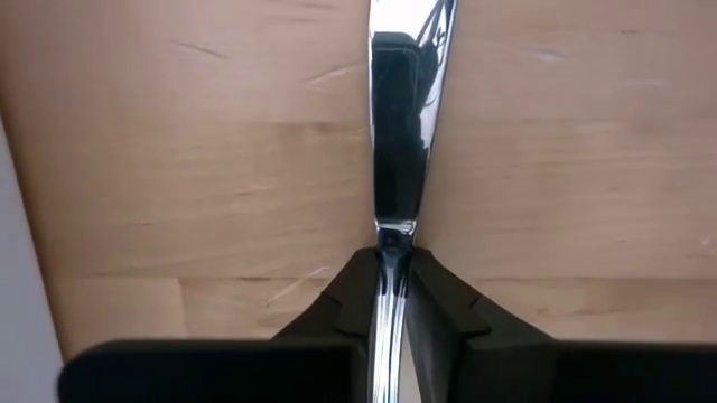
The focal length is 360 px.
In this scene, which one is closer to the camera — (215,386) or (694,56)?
(215,386)

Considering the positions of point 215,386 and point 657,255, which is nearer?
point 215,386

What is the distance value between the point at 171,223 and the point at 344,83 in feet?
0.204

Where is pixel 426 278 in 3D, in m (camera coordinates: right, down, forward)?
(0.016, 0.017, 0.083)

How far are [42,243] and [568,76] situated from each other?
0.151 metres

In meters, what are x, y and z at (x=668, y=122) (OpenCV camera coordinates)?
(0.080, -0.020, 0.092)

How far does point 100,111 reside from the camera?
0.096m

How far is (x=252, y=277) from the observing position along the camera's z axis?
10.7 cm

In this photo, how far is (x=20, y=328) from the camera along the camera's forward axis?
10.7 centimetres

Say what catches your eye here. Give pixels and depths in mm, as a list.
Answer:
- knife (400, 134): 91 mm

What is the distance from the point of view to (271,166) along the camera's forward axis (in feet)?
0.323

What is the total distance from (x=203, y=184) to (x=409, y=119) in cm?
5.8

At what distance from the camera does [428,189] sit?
0.322ft

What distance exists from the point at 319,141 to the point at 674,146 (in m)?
0.092

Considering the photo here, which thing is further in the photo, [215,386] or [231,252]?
[231,252]

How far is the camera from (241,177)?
10.0cm

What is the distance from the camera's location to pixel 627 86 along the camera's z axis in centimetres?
9.1

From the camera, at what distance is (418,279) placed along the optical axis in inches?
3.31
